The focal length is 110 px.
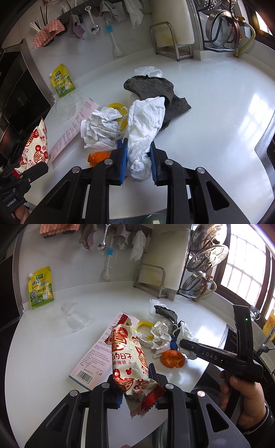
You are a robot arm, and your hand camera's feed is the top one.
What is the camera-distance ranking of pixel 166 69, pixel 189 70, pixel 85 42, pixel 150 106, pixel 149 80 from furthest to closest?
1. pixel 85 42
2. pixel 166 69
3. pixel 189 70
4. pixel 149 80
5. pixel 150 106

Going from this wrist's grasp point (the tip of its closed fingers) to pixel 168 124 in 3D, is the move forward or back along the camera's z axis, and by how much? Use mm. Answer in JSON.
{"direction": "forward", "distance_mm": 27}

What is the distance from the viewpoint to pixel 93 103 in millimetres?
202

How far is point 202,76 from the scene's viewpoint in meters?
0.233

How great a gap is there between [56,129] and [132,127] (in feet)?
0.972

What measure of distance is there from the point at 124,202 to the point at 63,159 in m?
0.159

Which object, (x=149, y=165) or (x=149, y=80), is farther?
(x=149, y=80)

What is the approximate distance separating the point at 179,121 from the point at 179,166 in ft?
0.331

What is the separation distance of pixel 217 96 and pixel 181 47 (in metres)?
0.261

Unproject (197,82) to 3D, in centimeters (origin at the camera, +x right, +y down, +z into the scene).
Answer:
(14.3, -8.4, 21.9)

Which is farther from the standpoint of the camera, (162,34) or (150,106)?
(162,34)

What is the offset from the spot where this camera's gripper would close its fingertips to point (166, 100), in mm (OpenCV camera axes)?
(39, -60, 15)

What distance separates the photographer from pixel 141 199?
3.75 inches

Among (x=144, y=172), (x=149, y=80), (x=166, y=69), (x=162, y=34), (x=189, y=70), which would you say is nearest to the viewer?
(x=144, y=172)

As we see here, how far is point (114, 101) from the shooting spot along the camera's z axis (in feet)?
0.853

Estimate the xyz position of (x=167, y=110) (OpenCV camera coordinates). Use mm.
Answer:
(43, -10, 150)

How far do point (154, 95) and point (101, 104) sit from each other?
0.169 m

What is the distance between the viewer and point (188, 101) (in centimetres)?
18.2

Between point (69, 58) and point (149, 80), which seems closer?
point (149, 80)

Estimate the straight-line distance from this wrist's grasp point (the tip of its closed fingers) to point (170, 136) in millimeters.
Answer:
49

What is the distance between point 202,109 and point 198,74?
0.146 meters

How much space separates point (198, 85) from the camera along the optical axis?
20.9 centimetres

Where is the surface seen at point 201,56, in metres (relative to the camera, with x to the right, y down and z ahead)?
(0.242, -0.234, 0.304)

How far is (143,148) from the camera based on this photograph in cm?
9.7

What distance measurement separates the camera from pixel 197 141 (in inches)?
4.95

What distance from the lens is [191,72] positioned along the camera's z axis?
0.861ft

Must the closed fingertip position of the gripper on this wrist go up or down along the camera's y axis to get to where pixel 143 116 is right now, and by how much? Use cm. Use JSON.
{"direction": "up", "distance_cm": 3.7}
